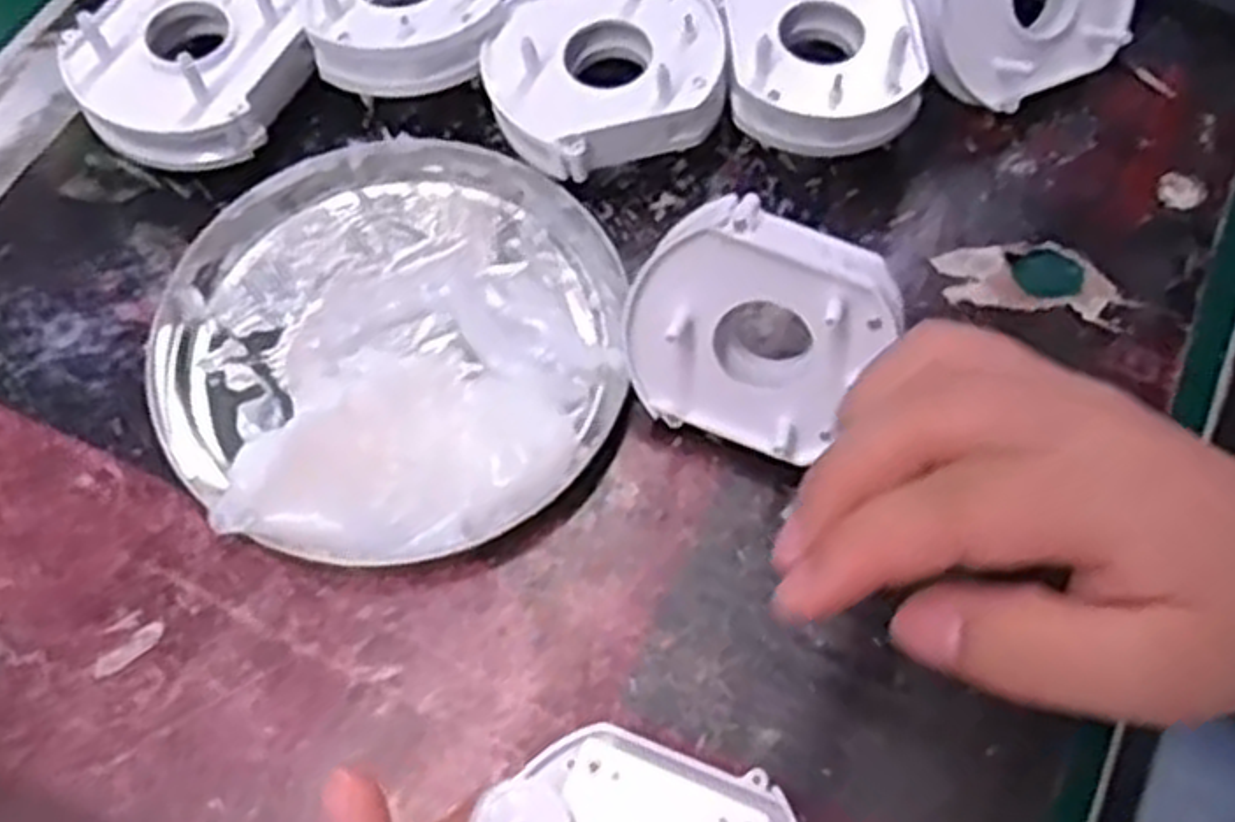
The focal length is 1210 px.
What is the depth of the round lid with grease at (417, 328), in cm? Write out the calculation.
Opposite edges: (146, 359), (626, 359)
Real size ≈ 13.2 cm
Size in the image = 626 - 146 = 480 px
Depth = focal length · real size / size in the image = 1210 · 13.2 / 480 = 33.3 cm
